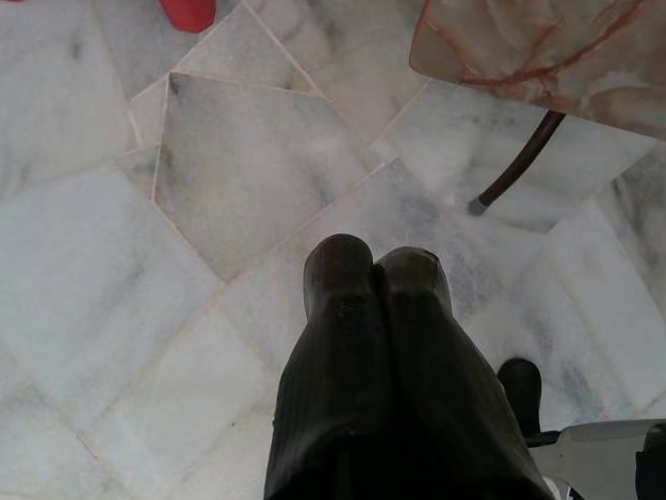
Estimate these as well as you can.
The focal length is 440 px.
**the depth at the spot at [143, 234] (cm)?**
64.8 cm

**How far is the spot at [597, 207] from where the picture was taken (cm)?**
69.1 cm

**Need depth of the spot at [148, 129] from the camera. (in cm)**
66.6 cm

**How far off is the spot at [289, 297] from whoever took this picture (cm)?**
64.6 cm

